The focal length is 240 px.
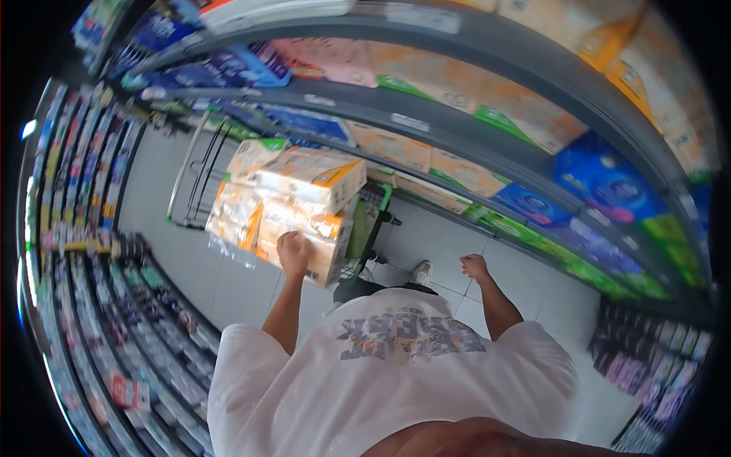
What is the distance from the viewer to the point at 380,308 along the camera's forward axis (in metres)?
0.382

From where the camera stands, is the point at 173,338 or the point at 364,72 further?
the point at 173,338

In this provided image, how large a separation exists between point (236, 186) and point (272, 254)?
0.960 ft

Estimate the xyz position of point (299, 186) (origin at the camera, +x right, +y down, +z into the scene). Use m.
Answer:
(-0.184, -0.115, 0.580)

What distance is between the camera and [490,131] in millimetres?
521

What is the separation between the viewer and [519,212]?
80.0 centimetres

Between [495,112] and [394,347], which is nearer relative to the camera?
[394,347]

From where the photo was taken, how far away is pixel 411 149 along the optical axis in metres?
0.746

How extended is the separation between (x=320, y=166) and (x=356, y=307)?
16.10 inches

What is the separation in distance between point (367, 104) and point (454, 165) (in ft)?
1.139

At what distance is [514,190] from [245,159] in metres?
0.979

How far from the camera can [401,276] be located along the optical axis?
4.590 feet

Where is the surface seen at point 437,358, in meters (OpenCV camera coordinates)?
(0.079, 0.151, 0.241)

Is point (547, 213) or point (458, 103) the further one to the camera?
point (547, 213)

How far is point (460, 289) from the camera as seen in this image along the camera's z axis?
4.489ft

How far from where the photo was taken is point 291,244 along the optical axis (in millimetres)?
583

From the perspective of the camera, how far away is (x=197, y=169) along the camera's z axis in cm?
71.2

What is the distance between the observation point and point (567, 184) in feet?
1.444

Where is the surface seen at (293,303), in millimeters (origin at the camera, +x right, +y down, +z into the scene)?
(-172, 159, 483)

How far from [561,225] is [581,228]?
13.0 centimetres

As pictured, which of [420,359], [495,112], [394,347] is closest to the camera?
[420,359]

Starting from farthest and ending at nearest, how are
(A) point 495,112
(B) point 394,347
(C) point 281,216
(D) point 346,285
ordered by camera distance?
(D) point 346,285, (C) point 281,216, (A) point 495,112, (B) point 394,347

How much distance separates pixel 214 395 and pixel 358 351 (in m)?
0.189
